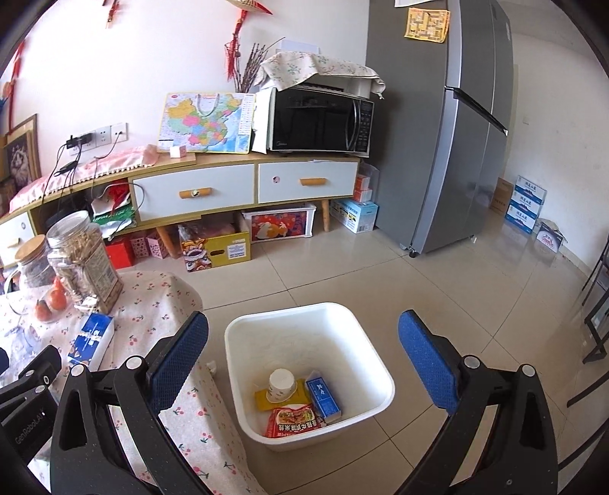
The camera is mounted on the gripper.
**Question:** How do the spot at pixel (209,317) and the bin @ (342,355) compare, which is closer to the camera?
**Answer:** Should be the bin @ (342,355).

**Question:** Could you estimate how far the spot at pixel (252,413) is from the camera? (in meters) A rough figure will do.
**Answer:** About 0.41 meters from the camera.

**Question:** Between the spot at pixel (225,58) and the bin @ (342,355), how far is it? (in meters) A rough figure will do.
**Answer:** Just about 1.17 meters.

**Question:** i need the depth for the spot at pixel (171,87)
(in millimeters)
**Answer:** 730 millimeters or so.

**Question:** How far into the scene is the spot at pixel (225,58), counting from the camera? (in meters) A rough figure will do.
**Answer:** It's about 0.73 meters away.

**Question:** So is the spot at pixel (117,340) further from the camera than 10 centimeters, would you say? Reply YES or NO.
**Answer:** YES

